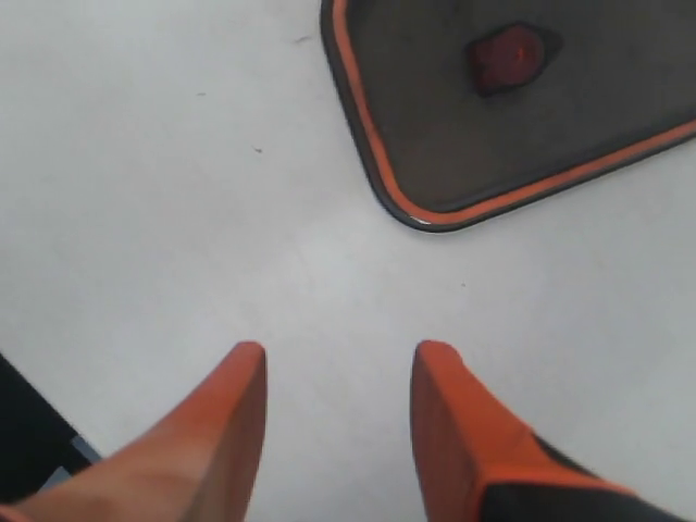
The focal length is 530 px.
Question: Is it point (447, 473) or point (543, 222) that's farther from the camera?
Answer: point (543, 222)

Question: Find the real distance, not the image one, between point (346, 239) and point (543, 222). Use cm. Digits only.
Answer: 11.5

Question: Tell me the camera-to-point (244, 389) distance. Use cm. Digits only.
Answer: 9.3

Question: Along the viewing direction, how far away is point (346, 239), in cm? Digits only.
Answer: 29.8

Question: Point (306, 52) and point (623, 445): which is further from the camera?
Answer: point (623, 445)

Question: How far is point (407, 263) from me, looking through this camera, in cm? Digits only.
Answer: 30.5

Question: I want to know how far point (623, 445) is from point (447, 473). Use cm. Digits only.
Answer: 30.9

